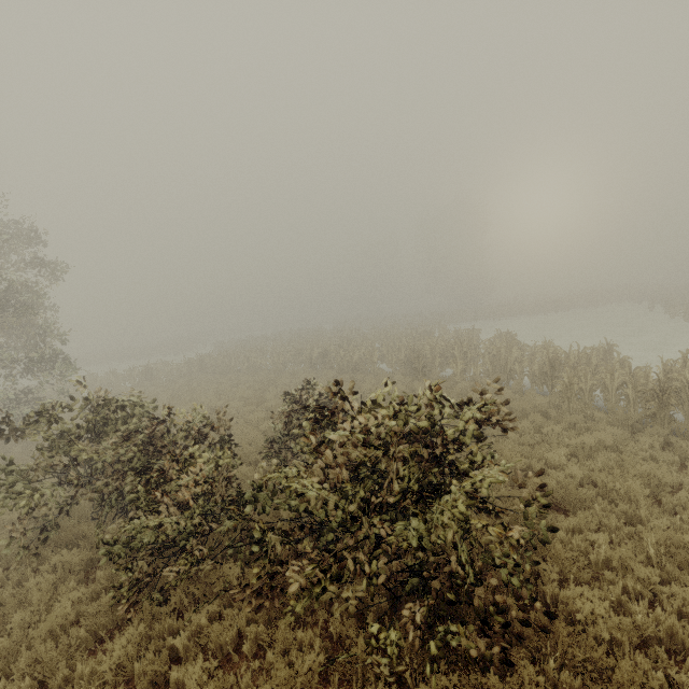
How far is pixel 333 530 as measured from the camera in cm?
448

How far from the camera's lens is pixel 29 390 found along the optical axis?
1543 cm

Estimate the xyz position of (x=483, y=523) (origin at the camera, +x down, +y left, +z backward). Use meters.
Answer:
(2.62, -2.04, -5.04)

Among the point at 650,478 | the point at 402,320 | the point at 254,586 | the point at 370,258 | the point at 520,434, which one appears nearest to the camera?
the point at 254,586

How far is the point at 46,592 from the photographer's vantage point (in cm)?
626

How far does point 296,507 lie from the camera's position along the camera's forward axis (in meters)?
5.09

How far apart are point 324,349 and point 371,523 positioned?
65.5 ft

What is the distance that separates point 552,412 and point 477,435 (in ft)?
29.1

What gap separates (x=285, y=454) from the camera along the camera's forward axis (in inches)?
362

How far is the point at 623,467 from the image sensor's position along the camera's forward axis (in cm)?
763

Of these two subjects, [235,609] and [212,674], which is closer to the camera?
[212,674]

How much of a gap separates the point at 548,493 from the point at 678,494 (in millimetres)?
4482

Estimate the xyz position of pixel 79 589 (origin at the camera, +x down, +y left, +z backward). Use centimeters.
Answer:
(437, 474, -615)

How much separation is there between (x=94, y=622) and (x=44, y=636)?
0.62m

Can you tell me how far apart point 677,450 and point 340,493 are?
28.5 feet

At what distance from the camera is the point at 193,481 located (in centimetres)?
571

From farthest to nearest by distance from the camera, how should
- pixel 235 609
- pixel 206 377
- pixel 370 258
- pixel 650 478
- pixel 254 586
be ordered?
pixel 370 258 > pixel 206 377 > pixel 650 478 > pixel 235 609 > pixel 254 586

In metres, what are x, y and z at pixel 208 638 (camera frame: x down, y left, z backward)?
(4.30, 1.99, -5.03)

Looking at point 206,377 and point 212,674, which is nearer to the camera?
point 212,674

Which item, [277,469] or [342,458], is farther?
[277,469]

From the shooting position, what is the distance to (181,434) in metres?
7.28
